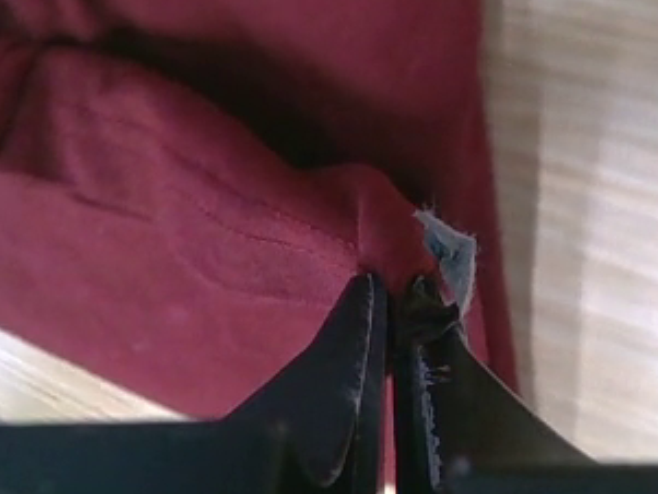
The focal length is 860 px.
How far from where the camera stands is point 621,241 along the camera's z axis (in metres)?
0.17

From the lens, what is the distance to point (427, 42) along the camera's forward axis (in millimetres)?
157

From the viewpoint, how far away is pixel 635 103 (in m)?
0.14

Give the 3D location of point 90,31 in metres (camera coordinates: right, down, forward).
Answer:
(-0.057, -0.052, 0.207)

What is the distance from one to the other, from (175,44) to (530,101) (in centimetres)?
8.4

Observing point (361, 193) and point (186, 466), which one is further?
point (361, 193)

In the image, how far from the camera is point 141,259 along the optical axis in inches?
10.16

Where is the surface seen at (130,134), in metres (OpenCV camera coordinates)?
(-0.046, -0.026, 0.202)

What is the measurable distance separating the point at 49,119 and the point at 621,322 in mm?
145

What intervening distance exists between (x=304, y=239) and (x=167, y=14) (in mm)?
59

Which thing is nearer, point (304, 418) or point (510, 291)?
point (304, 418)

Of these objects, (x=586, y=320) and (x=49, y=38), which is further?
(x=49, y=38)

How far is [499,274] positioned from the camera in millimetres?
194

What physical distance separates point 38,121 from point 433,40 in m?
0.11

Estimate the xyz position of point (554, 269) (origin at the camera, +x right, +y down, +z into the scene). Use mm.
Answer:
(50, 5, 186)

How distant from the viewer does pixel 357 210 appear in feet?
0.54

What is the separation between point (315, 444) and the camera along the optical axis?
7.7 cm

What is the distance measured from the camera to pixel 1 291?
1.096ft

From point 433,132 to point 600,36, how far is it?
4.1cm

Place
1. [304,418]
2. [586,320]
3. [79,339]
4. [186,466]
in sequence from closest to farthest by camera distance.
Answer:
[186,466]
[304,418]
[586,320]
[79,339]

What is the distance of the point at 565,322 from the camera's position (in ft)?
0.64

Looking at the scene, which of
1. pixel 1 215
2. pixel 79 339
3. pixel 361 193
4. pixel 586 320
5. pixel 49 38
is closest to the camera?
pixel 361 193

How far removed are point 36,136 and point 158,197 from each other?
0.04 m
